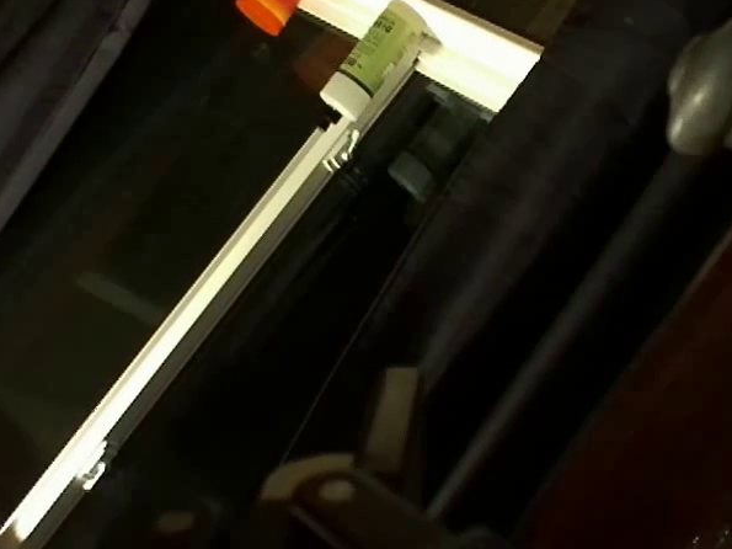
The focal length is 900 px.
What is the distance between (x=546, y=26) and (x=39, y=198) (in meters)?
0.98

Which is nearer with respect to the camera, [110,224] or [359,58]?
[359,58]

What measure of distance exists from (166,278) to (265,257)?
7.75 inches

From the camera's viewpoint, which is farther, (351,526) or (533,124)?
(533,124)

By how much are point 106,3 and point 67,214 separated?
36.9 cm

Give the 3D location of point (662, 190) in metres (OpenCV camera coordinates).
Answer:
(0.317, -0.091, 0.936)

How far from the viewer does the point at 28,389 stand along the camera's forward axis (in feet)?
5.01

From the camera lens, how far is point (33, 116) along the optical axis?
1602mm

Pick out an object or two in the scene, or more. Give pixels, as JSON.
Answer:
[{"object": "dark metal knob", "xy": [727, 89]}]

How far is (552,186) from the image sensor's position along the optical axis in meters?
1.02

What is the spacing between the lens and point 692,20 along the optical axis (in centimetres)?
98.1

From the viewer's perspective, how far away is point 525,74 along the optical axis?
1102 millimetres

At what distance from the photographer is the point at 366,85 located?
130.2cm

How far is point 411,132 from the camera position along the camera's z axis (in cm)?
146.3

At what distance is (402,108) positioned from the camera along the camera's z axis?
1446 millimetres

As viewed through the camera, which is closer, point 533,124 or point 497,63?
point 533,124

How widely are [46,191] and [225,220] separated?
1.336ft

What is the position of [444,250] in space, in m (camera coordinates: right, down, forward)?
(0.094, -0.028, 1.062)
